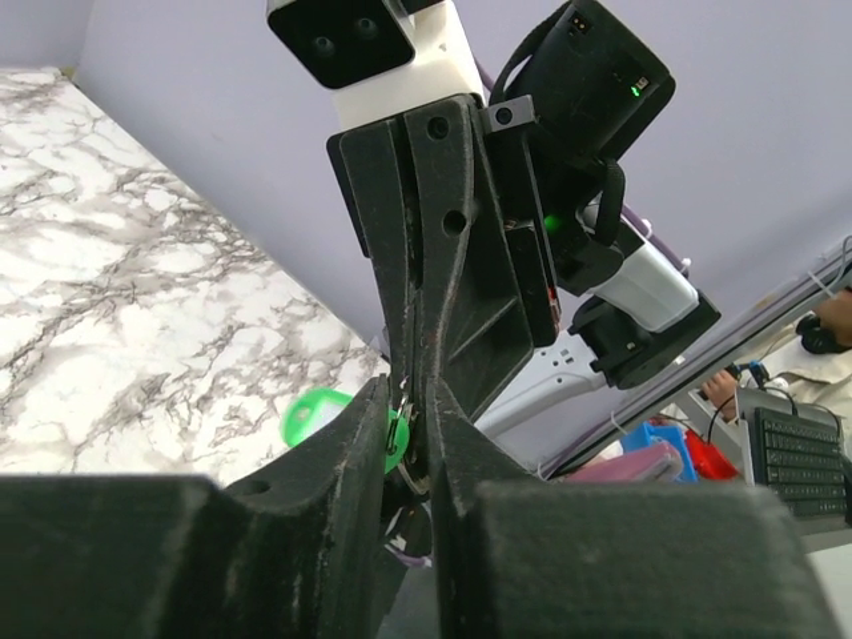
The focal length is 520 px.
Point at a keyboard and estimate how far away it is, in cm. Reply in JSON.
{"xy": [796, 459], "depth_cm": 64.4}
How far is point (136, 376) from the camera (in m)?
0.57
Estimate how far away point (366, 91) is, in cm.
20.3
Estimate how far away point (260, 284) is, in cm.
78.8
